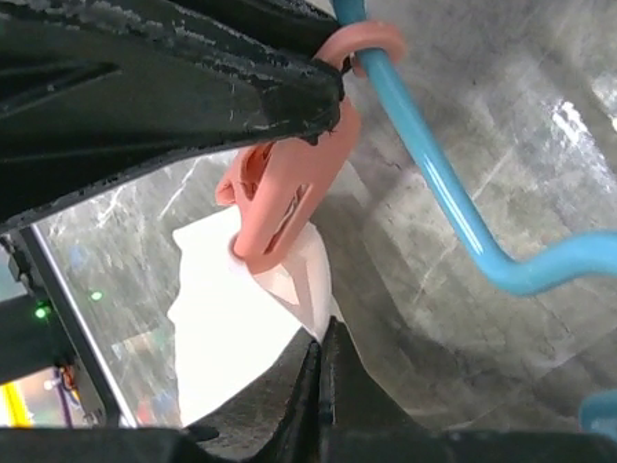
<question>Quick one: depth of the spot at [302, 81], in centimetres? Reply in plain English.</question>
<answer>That's 8.3 centimetres.</answer>
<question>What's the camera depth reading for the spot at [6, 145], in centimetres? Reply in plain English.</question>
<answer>I'd say 9.2 centimetres.</answer>
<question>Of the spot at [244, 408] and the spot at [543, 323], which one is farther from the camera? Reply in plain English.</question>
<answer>The more distant is the spot at [543, 323].</answer>
